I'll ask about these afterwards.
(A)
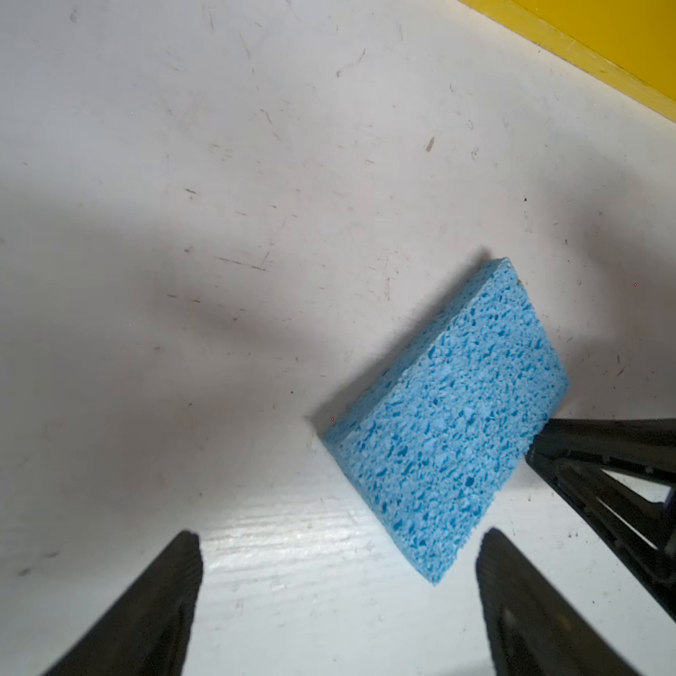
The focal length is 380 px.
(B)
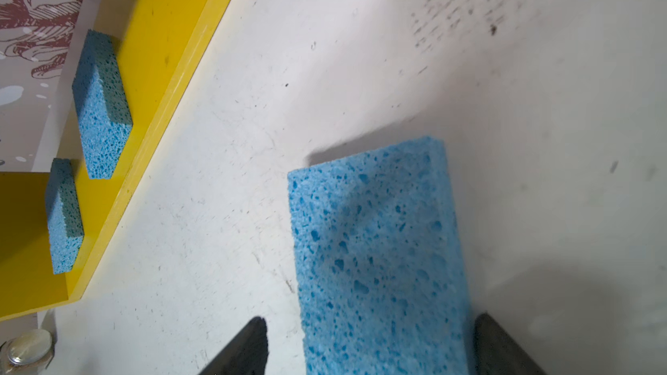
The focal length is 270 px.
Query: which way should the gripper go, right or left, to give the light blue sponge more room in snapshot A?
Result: Left
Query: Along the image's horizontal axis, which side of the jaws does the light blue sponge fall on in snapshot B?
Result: Left
